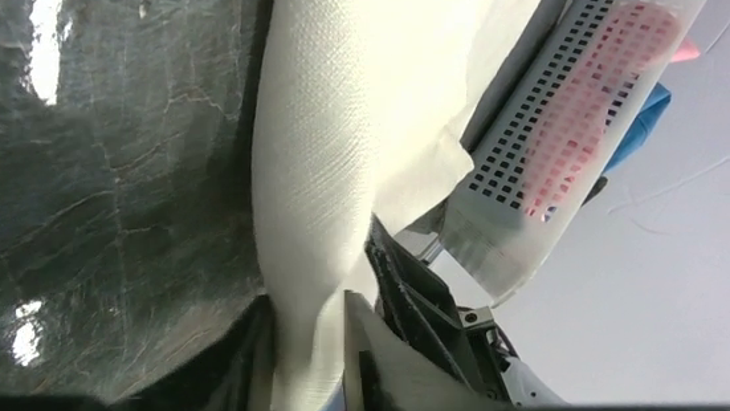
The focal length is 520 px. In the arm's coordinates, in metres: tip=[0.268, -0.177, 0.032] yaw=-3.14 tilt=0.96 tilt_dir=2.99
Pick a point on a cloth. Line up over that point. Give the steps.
Cloth: at (399, 19)
Spot straight below the gripper: (232, 252)
Gap right in the picture ≈ 0.068 m
Gap up in the picture ≈ 0.046 m
Picture right, in the arm's axes = (cos(yaw), sin(yaw)) = (cos(-3.14), sin(-3.14)) = (-1.000, -0.002)
Picture up, in the arm's axes = (-sin(yaw), cos(yaw)) = (0.002, -1.000)
Move = gap right · picture right + gap up · picture up = 0.068 · (-1.000, -0.002) + 0.046 · (0.002, -1.000) = (-0.068, -0.046) m
Target = tip + move = (0.268, -0.177) + (-0.068, -0.046) = (0.200, -0.223) m
Distance to move = √((-0.068)² + (-0.046)²) = 0.082 m
Lined up to begin with (within 0.02 m)? 0.082 ≥ 0.02, so no
